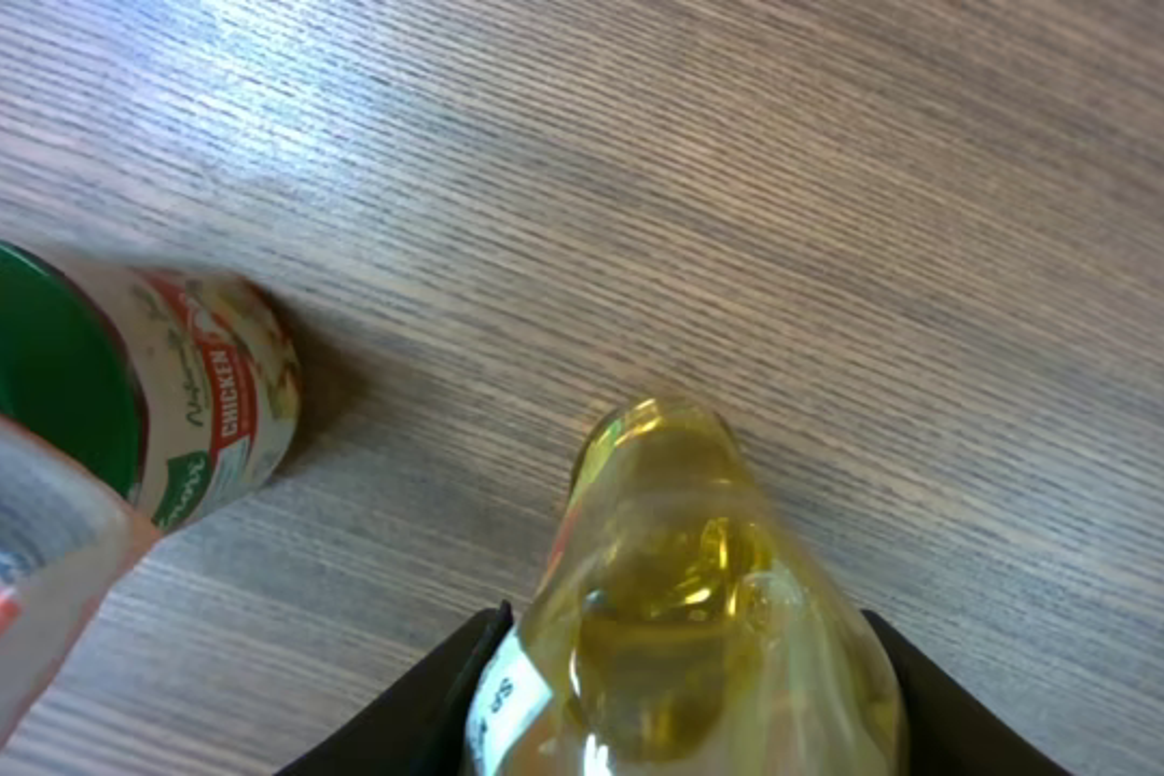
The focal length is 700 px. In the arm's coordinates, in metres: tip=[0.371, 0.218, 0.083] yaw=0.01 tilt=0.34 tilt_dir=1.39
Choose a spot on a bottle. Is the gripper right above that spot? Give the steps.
Bottle: pixel (693, 660)
Spot straight below the gripper: (656, 483)
Gap right in the picture ≈ 0.000 m
Gap up in the picture ≈ 0.011 m (measured parallel to the ground, though from here the point appears below the landing spot)
Picture right, in the arm's axes = (cos(yaw), sin(yaw)) = (cos(0.01), sin(0.01)) = (1.000, 0.010)
Picture up, in the arm's axes = (-sin(yaw), cos(yaw)) = (-0.010, 1.000)
Move = gap right × picture right + gap up × picture up = 0.000 × (1.000, 0.010) + 0.011 × (-0.010, 1.000) = (0.000, 0.011) m
Goal = tip + move = (0.371, 0.218) + (0.000, 0.011) = (0.371, 0.229) m
Length of the move = √(0.000² + 0.011²) = 0.011 m
Lined up (within 0.02 m)? 0.011 < 0.02, so yes
